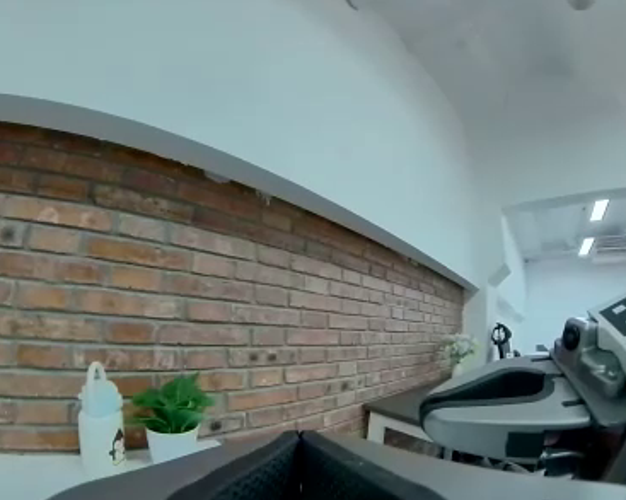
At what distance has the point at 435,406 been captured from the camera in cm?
14.5

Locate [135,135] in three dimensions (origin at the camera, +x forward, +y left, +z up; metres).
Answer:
(0.483, 0.372, 0.264)

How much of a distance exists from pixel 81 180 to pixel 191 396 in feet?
1.76

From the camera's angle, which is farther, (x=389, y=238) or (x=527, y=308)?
(x=527, y=308)

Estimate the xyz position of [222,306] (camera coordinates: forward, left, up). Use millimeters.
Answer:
(632, 236, -142)

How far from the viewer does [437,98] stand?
2.11m

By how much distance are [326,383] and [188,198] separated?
736 mm

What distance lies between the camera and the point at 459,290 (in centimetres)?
202.2

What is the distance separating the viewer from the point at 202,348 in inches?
22.33

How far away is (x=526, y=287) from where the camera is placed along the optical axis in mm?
5578

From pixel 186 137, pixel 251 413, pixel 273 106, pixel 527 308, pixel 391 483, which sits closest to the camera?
pixel 391 483

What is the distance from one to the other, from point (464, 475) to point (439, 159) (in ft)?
6.29

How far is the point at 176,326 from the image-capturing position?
1.769 ft

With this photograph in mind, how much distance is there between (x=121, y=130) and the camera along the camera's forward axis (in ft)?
1.50

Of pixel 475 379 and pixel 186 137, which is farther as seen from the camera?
pixel 186 137

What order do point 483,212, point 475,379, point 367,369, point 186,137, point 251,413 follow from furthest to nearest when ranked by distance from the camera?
1. point 483,212
2. point 367,369
3. point 251,413
4. point 186,137
5. point 475,379

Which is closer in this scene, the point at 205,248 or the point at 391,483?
the point at 391,483

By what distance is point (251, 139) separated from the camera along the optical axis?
632 mm

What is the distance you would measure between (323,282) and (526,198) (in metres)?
2.25

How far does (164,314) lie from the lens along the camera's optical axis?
527mm

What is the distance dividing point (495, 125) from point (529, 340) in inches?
212.53

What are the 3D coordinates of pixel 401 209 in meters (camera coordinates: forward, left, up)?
(1.114, -0.383, 0.185)

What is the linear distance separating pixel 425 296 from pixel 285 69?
135.5 cm
